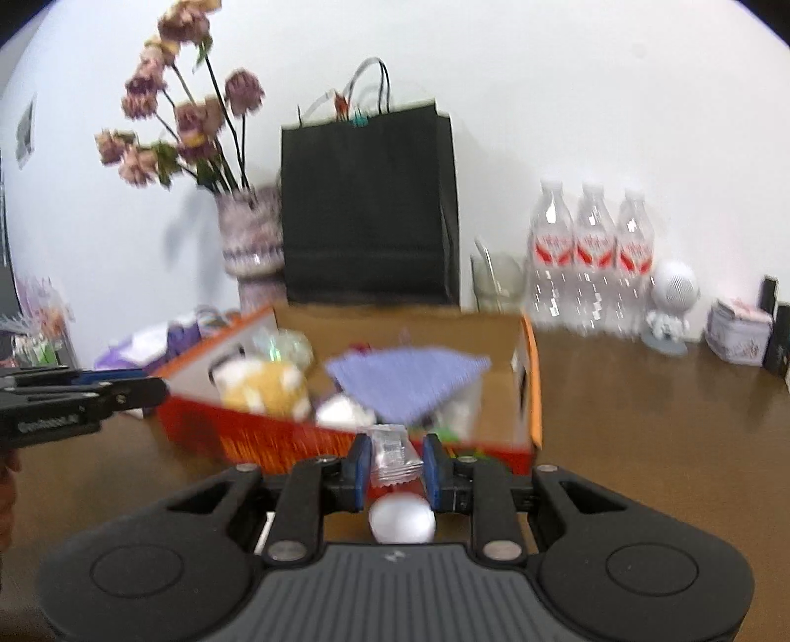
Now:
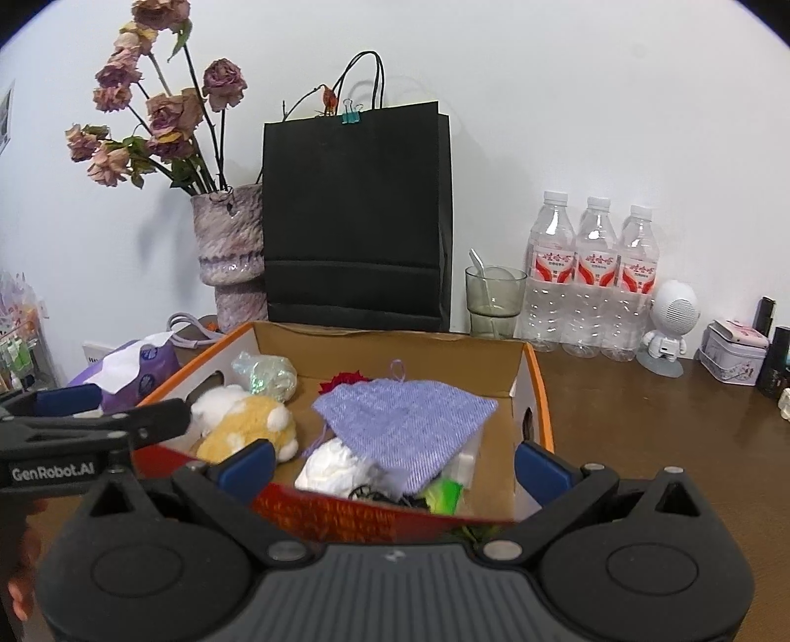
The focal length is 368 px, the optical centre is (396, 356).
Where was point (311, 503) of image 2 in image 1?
[317, 440]
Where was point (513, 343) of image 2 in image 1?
[511, 316]
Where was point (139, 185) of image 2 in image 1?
[167, 186]
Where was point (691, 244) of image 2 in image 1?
[688, 226]
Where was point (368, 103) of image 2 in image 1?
[375, 107]
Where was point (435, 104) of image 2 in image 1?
[433, 106]
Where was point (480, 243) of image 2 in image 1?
[485, 232]
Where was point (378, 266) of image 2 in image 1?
[388, 253]
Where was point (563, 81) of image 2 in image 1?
[554, 77]
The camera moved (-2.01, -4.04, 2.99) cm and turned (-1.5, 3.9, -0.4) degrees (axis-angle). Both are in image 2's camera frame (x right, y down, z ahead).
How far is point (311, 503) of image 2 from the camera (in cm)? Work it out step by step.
Same point in image 1: (317, 440)
Lens distortion: too large to triangulate
Estimated depth: about 20.2 cm
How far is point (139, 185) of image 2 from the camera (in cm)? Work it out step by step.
Same point in image 1: (167, 186)
Lens distortion: too large to triangulate
Estimated depth: about 41.6 cm
